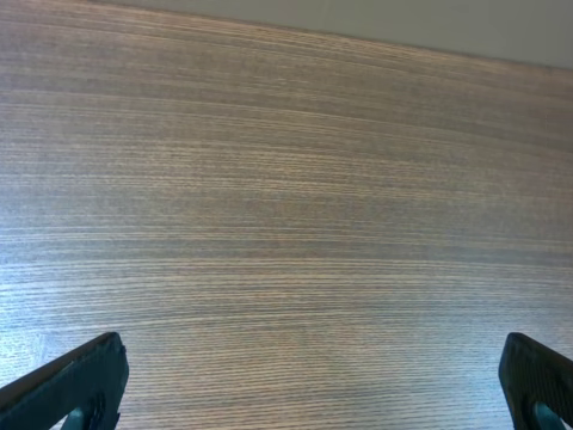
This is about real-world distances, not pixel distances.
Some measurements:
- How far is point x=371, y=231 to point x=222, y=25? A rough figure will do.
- Roughly 239 millimetres.
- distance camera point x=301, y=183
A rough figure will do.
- Roughly 325 millimetres.
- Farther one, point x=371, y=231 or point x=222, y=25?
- Point x=222, y=25.
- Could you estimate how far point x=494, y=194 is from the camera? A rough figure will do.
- Roughly 351 millimetres.
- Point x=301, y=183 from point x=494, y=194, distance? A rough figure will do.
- Roughly 186 millimetres.
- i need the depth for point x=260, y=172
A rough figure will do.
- Roughly 323 millimetres.
